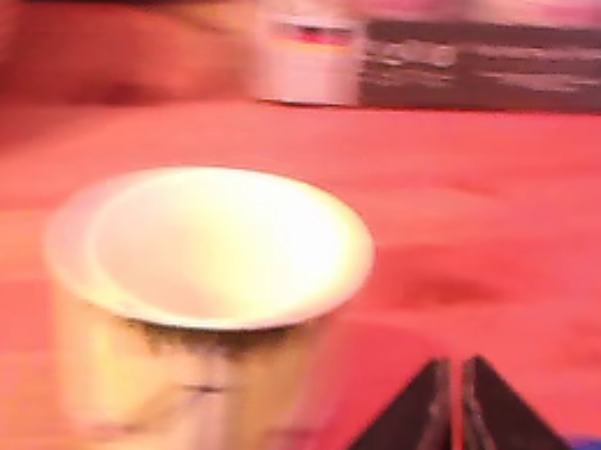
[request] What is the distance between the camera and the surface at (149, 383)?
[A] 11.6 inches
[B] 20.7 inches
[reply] A
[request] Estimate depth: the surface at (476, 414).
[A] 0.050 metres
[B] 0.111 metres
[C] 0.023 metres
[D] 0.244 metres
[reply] B
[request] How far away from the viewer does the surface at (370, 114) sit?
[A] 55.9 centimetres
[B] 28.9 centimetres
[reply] A
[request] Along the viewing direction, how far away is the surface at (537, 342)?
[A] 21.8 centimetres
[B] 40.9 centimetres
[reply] B
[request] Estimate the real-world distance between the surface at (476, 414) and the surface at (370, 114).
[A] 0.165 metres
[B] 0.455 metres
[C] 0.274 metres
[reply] B
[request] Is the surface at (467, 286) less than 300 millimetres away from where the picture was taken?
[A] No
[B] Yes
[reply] A
